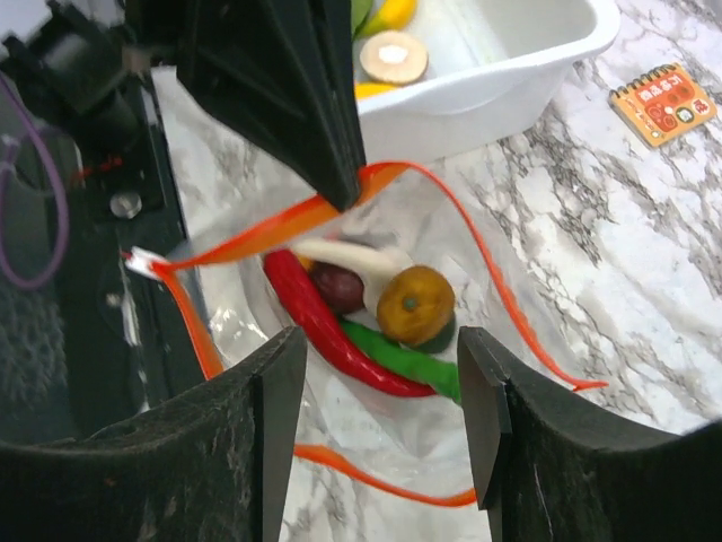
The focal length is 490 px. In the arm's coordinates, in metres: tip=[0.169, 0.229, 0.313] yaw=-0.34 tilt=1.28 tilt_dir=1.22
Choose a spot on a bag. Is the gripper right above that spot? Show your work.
Bag: at (403, 456)
Spot straight below the gripper: (380, 432)
Error right in the picture ≈ 0.020 m
Error up in the picture ≈ -0.021 m
Picture right, in the arm's axes = (cos(yaw), sin(yaw)) = (cos(-0.34), sin(-0.34)) = (0.943, -0.333)
Picture up, in the arm's axes = (-sin(yaw), cos(yaw)) = (0.333, 0.943)
Move = error right · picture right + error up · picture up = 0.020 · (0.943, -0.333) + (-0.021) · (0.333, 0.943) = (0.012, -0.026) m
Target = tip + move = (0.169, 0.229) + (0.012, -0.026) = (0.181, 0.203) m
Distance to move = √(0.012² + (-0.026)²) = 0.029 m
Lined up (within 0.02 m)? 0.029 ≥ 0.02, so no
